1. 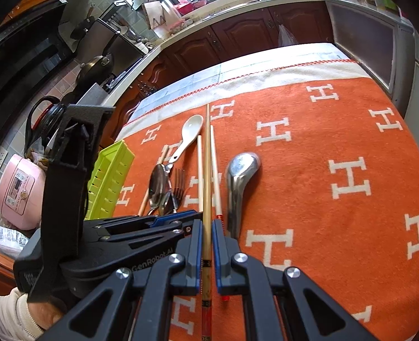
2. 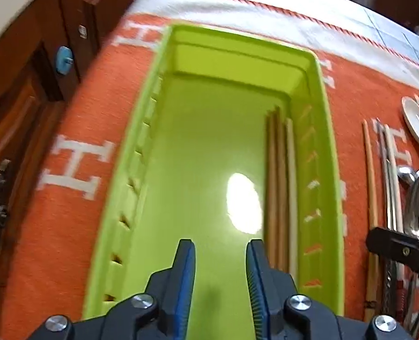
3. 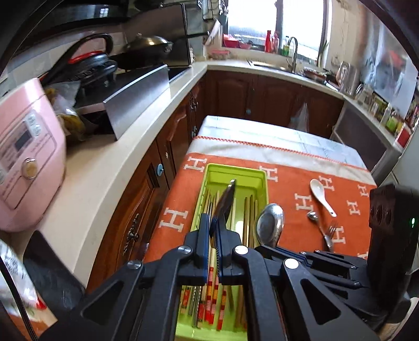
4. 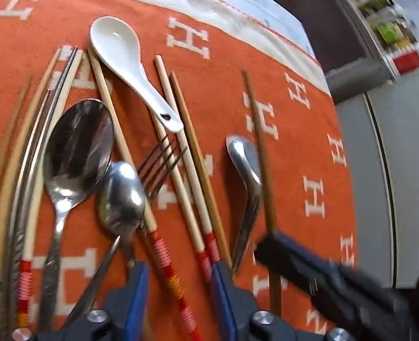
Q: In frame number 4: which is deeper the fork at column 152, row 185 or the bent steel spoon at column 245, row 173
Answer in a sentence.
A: Between the fork at column 152, row 185 and the bent steel spoon at column 245, row 173, the object deeper in the scene is the bent steel spoon.
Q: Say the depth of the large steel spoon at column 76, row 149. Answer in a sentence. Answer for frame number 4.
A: The large steel spoon at column 76, row 149 has a depth from the camera of 12.9 cm.
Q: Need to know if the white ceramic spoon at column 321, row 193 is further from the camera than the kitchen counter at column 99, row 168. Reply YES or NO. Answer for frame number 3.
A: YES
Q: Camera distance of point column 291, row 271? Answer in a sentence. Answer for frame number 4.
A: Looking through the camera, point column 291, row 271 is about 12.0 cm away.
